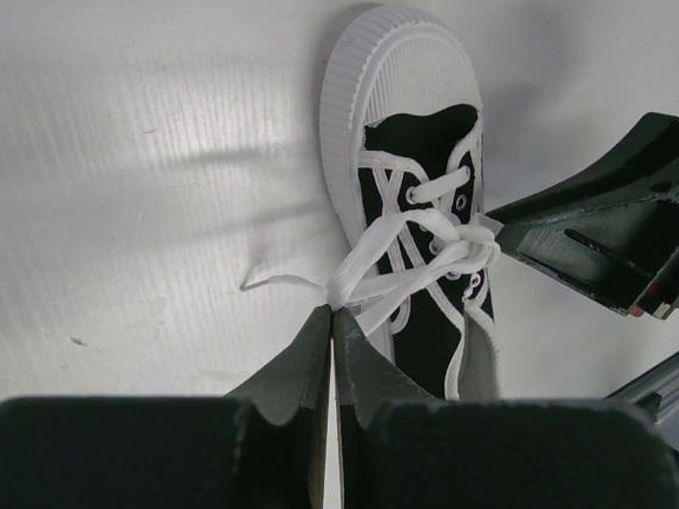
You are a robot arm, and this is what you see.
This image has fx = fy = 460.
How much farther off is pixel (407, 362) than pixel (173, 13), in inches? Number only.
2.6
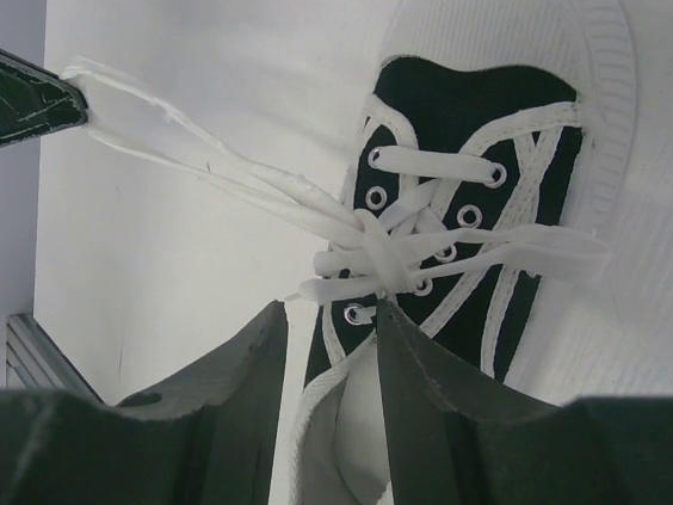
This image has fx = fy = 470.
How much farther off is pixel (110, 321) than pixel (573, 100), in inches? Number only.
11.4
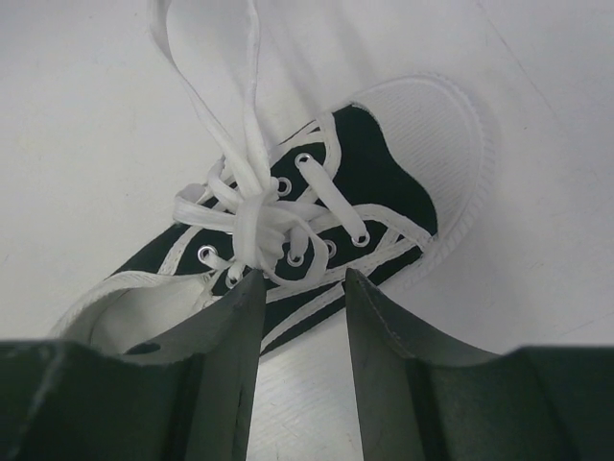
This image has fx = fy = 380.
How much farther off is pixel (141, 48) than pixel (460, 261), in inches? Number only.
2.2
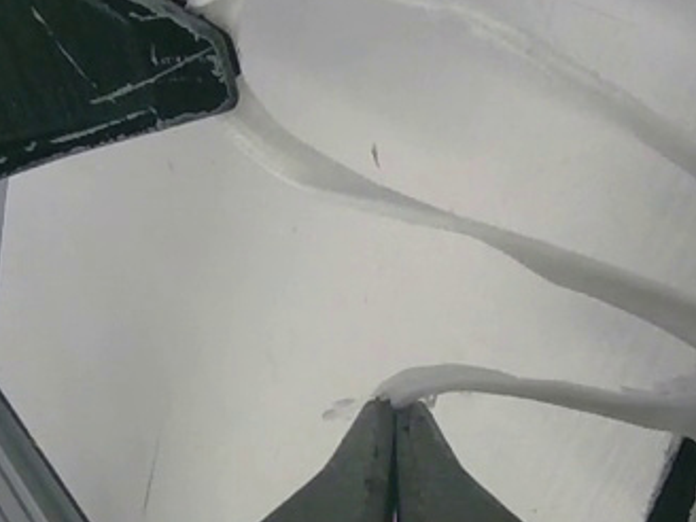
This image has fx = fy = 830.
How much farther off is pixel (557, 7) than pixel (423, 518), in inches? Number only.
5.2
